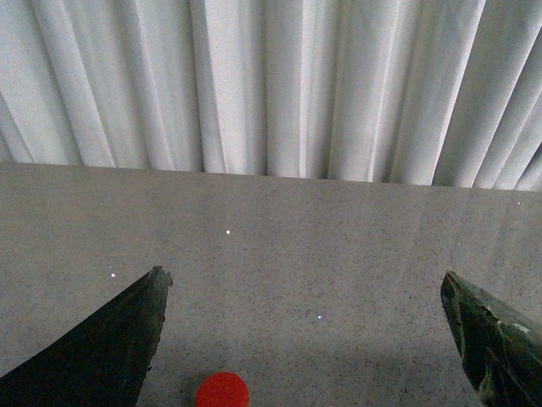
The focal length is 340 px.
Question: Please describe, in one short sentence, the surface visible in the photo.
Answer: It is a flat, grey-brown surface with a finely speckled appearance.

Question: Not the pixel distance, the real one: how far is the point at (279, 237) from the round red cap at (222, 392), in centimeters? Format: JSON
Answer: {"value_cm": 30.0}

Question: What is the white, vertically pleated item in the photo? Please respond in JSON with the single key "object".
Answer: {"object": "curtain"}

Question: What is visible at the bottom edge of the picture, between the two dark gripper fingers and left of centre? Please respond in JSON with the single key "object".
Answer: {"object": "round red disc-like object"}

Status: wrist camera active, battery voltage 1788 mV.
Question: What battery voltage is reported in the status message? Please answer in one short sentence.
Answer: The reported battery voltage is 1788 mV.

